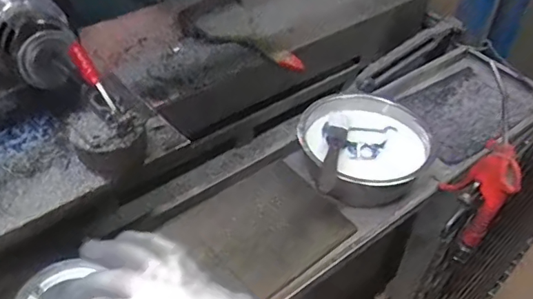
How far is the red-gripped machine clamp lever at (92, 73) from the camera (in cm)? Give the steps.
Endpoints: (72, 44), (113, 114)
Real span ~ 7.2 cm
Span in the image = sqrt((113 - 72)**2 + (114 - 44)**2) = 81 px
Focal length ~ 500 px
Depth = focal length * real span / span in the image = 500 * 7.2 / 81 = 44.4 cm
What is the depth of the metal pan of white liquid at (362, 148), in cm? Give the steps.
Endpoints: (298, 141), (432, 141)
Real span ~ 17.8 cm
Span in the image = 432 - 298 = 134 px
Depth = focal length * real span / span in the image = 500 * 17.8 / 134 = 66.4 cm
